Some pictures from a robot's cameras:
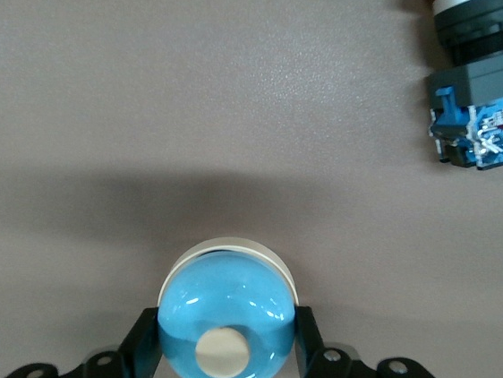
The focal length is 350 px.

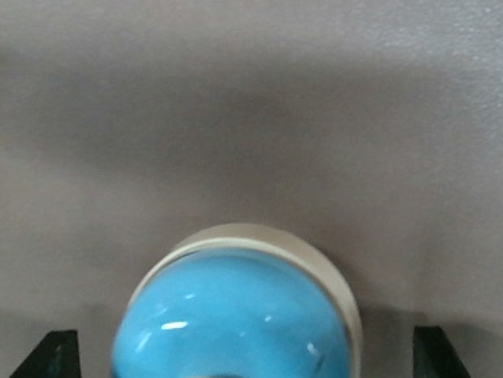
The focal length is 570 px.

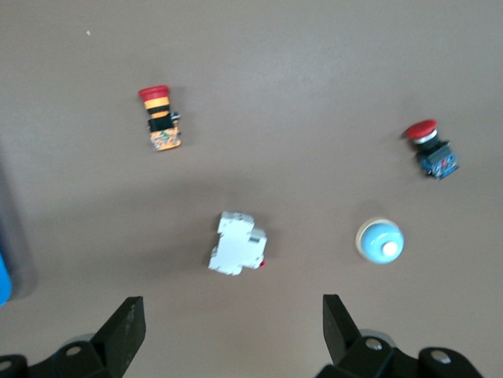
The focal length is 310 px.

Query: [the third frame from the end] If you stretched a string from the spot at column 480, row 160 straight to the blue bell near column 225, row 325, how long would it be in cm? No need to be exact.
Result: 11 centimeters.
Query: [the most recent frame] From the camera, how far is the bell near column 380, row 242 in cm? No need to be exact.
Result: 42 centimeters.
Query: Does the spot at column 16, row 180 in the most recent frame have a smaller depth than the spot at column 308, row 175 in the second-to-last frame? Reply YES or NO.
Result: NO.
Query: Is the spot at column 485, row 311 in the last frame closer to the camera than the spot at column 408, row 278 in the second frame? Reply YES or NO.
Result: NO.
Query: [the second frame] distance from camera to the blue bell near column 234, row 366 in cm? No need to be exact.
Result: 13 centimeters.
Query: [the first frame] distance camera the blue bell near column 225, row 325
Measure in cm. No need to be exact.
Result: 13 centimeters.
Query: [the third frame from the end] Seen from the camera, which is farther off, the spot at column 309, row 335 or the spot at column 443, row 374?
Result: The spot at column 443, row 374.
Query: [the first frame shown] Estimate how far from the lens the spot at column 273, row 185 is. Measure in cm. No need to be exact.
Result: 16 centimeters.
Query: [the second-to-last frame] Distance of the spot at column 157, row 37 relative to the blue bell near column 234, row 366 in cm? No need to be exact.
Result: 9 centimeters.
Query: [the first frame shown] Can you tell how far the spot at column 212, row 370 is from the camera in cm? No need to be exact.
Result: 12 centimeters.
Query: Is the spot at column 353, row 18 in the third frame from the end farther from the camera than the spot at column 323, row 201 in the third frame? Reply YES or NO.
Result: NO.
